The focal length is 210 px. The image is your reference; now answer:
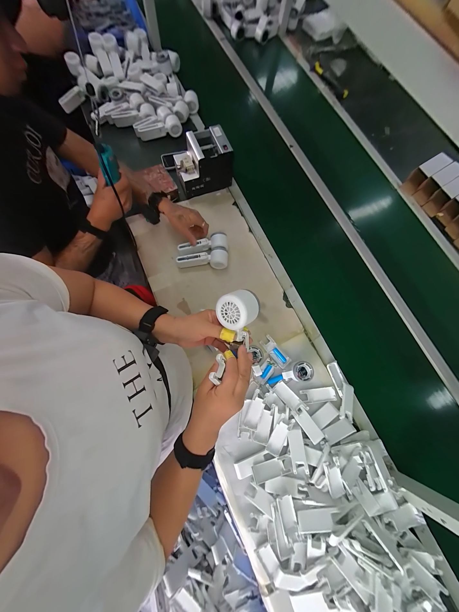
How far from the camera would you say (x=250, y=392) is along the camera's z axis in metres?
0.593

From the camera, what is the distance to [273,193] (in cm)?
114.7

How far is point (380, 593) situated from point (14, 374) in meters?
0.752

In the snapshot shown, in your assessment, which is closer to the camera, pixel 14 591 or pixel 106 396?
pixel 14 591

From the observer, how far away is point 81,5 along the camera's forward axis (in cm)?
80.1

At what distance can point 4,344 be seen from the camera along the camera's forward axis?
17.6 centimetres

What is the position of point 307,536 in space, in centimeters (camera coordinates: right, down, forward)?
(18.0, 53.5, 48.0)

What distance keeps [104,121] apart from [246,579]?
1.508 meters

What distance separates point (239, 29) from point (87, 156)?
40.80 inches

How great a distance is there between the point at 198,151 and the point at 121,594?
0.904 metres

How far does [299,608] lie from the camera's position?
454 mm

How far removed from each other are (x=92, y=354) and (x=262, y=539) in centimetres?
60.4

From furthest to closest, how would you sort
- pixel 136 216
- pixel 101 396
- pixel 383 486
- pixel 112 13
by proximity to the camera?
pixel 112 13 → pixel 136 216 → pixel 383 486 → pixel 101 396

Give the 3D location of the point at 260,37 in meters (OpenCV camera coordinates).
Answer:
(0.142, -1.213, 0.934)

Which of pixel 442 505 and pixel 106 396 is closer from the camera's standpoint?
pixel 106 396

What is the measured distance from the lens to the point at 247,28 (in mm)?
948

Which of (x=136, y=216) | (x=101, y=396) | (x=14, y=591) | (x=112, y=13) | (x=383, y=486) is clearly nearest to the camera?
(x=14, y=591)

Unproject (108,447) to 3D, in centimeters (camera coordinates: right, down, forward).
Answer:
(-12.4, 14.6, 21.3)

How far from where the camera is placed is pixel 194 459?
0.321 meters

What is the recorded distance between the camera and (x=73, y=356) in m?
0.215

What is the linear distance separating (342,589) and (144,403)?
63.2 centimetres

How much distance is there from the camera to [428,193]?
81.2cm

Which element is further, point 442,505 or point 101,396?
point 442,505
